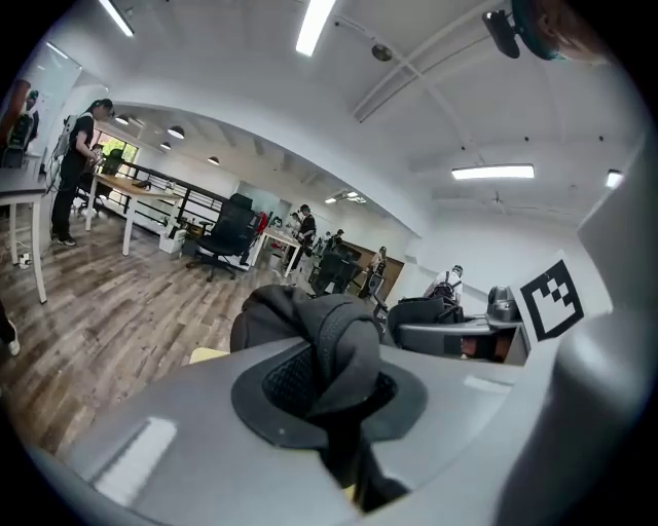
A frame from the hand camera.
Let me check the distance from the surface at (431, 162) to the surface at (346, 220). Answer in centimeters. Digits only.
341

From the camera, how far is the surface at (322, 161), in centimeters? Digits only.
241

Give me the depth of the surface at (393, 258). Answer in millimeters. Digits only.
4485

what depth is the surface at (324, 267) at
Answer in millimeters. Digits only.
2071

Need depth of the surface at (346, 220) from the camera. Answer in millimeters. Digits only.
5591

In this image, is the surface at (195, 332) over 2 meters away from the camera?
no

